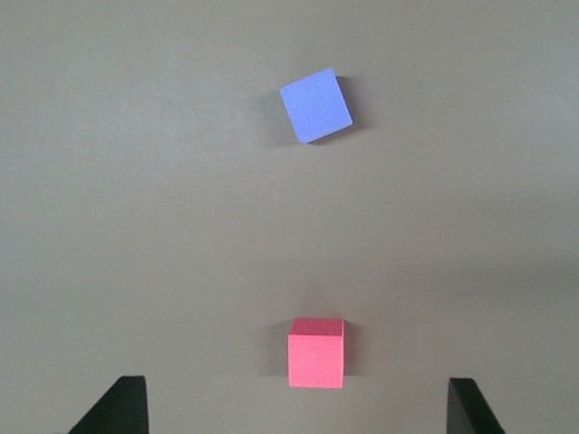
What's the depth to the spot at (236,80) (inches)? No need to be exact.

Around 24 inches.

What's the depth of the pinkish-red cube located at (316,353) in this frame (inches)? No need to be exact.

The camera is 23 inches from the pinkish-red cube located at (316,353).

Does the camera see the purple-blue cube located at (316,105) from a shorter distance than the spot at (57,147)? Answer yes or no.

yes

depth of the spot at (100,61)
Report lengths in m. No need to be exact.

Around 0.62 metres.

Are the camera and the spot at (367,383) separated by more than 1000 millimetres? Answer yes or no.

no

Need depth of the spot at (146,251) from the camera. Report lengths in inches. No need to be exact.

About 25 inches.

